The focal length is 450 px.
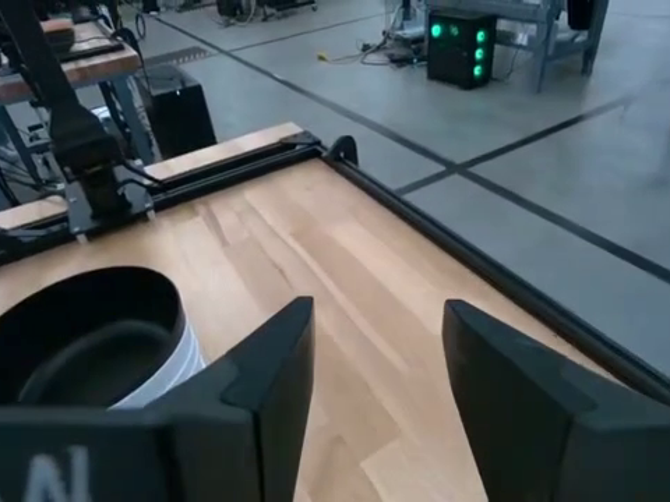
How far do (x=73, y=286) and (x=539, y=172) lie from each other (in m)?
2.374

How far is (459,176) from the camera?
2.380 meters

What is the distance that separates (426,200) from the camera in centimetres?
222.7

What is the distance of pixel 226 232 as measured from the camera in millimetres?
674

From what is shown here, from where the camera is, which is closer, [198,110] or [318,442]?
[318,442]

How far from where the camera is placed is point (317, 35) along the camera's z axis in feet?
16.410

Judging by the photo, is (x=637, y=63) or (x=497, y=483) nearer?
(x=497, y=483)

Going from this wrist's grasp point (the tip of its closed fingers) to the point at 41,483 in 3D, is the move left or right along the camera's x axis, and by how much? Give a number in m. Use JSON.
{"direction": "left", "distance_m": 0.036}

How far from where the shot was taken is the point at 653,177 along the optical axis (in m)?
2.191

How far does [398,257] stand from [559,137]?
8.055 ft

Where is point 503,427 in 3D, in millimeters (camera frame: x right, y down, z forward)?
(28, 30, 75)

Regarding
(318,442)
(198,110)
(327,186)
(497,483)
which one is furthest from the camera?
(198,110)

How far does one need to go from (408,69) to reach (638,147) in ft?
6.566

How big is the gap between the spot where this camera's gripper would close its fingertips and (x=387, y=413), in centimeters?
32.9

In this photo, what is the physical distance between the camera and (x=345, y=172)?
0.765 meters

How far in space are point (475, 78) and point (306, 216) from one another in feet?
10.081

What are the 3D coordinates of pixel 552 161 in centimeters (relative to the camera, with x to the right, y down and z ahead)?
(117.2, -48.5, 241.7)

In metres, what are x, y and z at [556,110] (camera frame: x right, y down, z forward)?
(1.429, -0.905, 2.888)

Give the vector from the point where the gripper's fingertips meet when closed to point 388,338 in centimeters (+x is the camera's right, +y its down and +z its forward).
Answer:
(4.5, 7.4, 37.1)

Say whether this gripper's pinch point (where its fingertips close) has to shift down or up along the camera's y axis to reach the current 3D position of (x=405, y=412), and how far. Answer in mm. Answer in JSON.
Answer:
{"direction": "down", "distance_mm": 128}

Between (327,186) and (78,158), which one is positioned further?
(327,186)

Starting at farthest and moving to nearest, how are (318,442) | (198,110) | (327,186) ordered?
1. (198,110)
2. (327,186)
3. (318,442)

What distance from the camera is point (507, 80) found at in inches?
133.13

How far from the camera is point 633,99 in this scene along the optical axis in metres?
2.892

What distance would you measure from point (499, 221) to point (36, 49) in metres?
1.841

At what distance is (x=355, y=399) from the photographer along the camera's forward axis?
0.426m

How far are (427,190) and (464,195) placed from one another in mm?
183
